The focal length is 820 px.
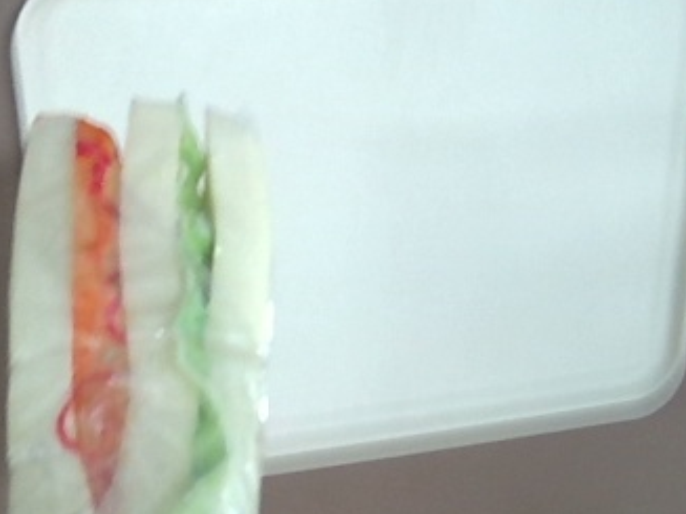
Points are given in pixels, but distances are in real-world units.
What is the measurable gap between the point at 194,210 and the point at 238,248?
12mm

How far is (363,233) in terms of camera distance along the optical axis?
0.45 m

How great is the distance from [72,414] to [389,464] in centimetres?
38.7

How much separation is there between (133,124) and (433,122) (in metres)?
0.30

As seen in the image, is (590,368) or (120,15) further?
(590,368)

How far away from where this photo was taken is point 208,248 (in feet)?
0.47

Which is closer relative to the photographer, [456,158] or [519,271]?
[456,158]

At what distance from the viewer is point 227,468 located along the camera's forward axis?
0.12 m

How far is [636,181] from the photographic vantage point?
494mm

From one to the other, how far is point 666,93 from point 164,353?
42.7 cm

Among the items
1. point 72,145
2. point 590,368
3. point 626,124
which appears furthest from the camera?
point 590,368

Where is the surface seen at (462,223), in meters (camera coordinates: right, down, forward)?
(0.065, -0.018, 0.463)

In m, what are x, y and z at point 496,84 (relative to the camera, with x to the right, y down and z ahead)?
(0.080, -0.092, 0.449)

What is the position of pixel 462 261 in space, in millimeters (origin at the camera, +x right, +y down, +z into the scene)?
(66, 3, 469)

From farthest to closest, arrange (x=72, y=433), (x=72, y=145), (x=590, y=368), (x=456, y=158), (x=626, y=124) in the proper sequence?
(x=590, y=368) > (x=626, y=124) > (x=456, y=158) > (x=72, y=145) > (x=72, y=433)

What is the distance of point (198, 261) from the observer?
141 millimetres

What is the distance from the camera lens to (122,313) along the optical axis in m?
0.13

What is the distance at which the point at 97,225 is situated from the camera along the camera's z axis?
0.14 m

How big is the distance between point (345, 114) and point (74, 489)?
329 millimetres

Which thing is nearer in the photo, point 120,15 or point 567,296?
point 120,15

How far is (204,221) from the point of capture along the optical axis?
14.5 centimetres

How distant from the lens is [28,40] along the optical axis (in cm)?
36.6

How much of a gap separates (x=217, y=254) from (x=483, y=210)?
34.1cm
